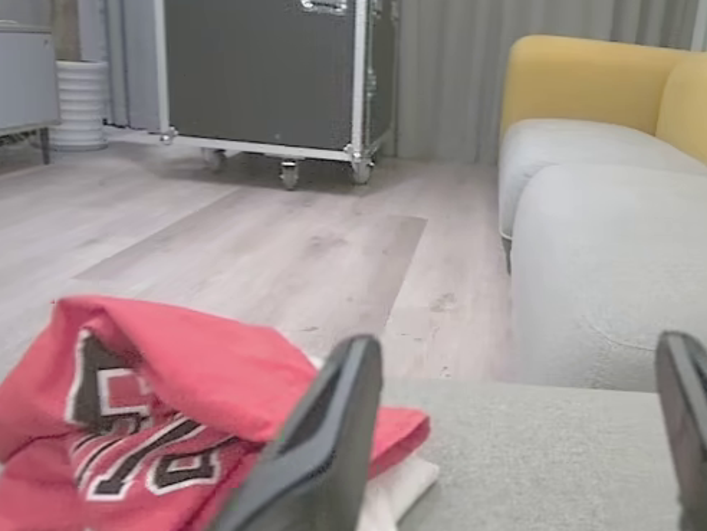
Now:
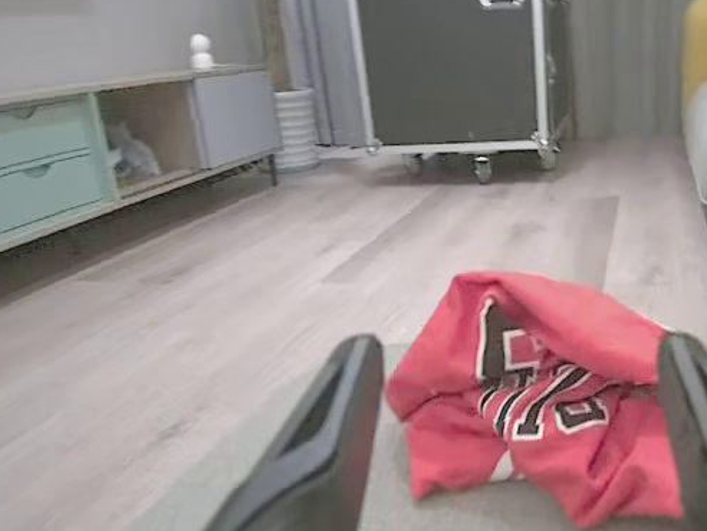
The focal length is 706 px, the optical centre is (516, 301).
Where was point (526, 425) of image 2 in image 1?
[110, 482]
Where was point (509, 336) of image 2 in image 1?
[107, 375]
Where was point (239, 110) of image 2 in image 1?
[8, 73]
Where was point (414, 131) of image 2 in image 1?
[214, 125]
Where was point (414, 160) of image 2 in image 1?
[214, 155]
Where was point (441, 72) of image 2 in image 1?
[252, 68]
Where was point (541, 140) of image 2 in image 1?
[353, 153]
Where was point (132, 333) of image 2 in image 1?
out of view
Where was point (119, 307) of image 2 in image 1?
out of view
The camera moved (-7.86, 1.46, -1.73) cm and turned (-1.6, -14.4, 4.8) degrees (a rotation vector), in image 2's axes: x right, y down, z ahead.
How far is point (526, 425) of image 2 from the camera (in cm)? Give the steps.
Match in image 1: (110, 482)
Lens distortion: small
Without the rotation = (110, 482) rotated by (1.6, 14.4, -4.8) degrees = (335, 467)
Disparity in x = 335 - 526 = -191 px
Pixels from centre = 335 - 516 = -181 px
Depth = (focal length × move right - pixels from centre × move ahead) / disparity = (706 × (-7.86) - (-181) × (-1.73)) / (-191) = (-5549.16 - 313.13) / (-191) = -5862.29 / (-191) = 30.7 cm
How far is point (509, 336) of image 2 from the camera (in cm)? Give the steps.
Match in image 1: (107, 375)
Lens distortion: small
Without the rotation = (107, 375) rotated by (1.6, 14.4, -4.8) degrees = (324, 372)
Disparity in x = 324 - 509 = -185 px
Pixels from centre = 324 - 516 = -192 px
Depth = (focal length × move right - pixels from centre × move ahead) / disparity = (706 × (-7.86) - (-192) × (-1.73)) / (-185) = (-5549.16 - 332.16) / (-185) = -5881.32 / (-185) = 31.8 cm
